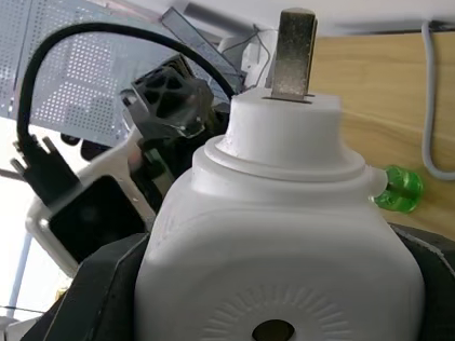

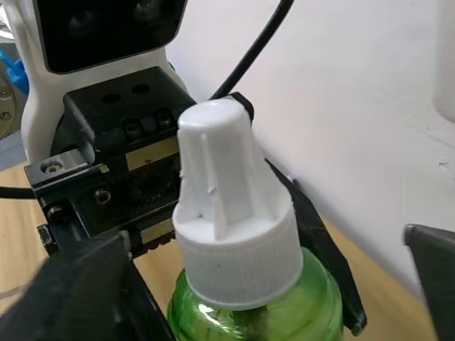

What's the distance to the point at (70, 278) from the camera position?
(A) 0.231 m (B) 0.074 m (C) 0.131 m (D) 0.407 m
B
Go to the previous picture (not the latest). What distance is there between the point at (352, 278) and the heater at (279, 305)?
0.014 m.
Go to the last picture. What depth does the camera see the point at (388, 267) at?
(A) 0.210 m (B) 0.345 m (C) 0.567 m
B
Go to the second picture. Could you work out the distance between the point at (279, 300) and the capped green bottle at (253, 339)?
0.011 m.
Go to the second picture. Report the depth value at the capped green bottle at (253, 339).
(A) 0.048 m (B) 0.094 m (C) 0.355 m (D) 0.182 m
B
